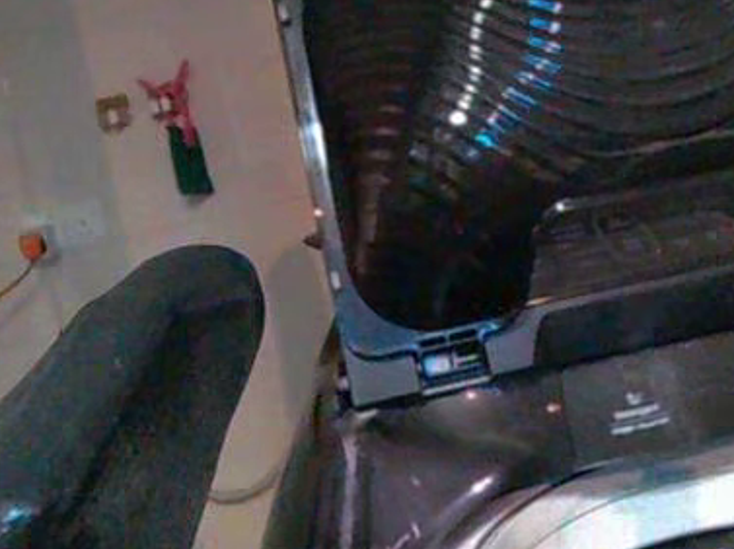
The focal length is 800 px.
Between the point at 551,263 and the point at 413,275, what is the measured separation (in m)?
0.094

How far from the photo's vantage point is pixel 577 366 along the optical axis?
55.7 cm

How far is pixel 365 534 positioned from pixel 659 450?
272 millimetres

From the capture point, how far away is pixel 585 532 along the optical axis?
1.845 ft

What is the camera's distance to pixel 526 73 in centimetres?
49.1

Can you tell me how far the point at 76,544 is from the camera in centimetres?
6.6

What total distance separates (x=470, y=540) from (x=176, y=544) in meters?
0.472

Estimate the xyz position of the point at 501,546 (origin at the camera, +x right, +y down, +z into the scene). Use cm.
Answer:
(8.8, 17.5, 52.1)

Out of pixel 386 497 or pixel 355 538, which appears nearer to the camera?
pixel 355 538

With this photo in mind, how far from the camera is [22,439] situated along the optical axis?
2.61 inches

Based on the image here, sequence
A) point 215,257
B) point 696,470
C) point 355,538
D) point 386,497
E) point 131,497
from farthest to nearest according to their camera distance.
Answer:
1. point 696,470
2. point 386,497
3. point 355,538
4. point 215,257
5. point 131,497

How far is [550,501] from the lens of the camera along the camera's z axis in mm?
544

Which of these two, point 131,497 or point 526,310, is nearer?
point 131,497

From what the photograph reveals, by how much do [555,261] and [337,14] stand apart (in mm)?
221

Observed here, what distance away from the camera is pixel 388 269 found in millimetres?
525

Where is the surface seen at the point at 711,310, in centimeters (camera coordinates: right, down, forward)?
(24.6, 2.6, 54.8)

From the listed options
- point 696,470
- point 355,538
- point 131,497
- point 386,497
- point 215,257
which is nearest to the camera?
point 131,497

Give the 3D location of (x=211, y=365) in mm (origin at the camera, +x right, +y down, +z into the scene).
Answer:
(-17, 10, 90)

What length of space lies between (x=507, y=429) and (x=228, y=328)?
489 mm

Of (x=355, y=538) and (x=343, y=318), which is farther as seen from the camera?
(x=343, y=318)

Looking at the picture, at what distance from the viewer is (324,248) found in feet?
1.753

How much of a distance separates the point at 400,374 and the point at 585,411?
0.446 ft

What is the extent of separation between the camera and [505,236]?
51.2 cm
